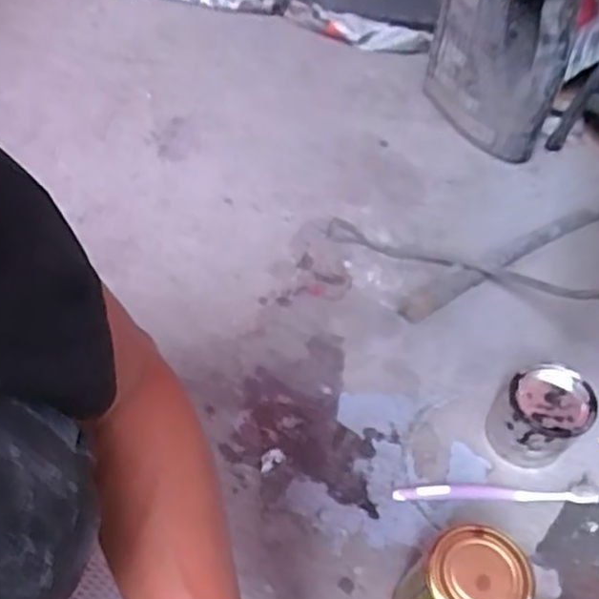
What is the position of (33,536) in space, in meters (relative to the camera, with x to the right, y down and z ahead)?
(-0.087, 0.077, 0.208)

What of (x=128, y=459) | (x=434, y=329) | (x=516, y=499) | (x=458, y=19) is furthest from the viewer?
(x=458, y=19)

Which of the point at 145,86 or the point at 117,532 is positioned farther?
the point at 145,86

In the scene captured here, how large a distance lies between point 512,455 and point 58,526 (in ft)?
1.711

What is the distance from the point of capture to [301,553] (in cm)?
58.3

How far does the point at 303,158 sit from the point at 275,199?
8.4 centimetres

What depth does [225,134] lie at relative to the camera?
0.911 m

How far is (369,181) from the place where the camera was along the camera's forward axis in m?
0.878

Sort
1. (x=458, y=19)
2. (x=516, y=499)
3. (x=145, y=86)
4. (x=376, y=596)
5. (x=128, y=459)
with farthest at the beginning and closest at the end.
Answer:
1. (x=145, y=86)
2. (x=458, y=19)
3. (x=516, y=499)
4. (x=376, y=596)
5. (x=128, y=459)

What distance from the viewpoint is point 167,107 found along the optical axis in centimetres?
94.1

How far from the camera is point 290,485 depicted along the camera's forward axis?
0.621 metres

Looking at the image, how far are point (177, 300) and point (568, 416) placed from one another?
0.402 metres

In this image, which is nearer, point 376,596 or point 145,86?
point 376,596

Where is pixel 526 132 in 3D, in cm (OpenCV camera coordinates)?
(26.1, -19.1, 84.6)

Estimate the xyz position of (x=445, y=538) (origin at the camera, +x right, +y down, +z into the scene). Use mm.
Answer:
(102, 167, 471)

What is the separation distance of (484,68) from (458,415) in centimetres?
40.9

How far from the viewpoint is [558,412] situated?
2.023 feet

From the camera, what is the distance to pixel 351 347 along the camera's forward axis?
28.19 inches

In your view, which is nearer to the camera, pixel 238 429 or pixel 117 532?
pixel 117 532

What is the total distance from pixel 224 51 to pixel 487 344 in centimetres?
57.6

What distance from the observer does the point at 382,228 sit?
0.837 metres

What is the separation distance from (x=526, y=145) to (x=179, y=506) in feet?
2.278

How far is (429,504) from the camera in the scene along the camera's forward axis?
2.021 feet
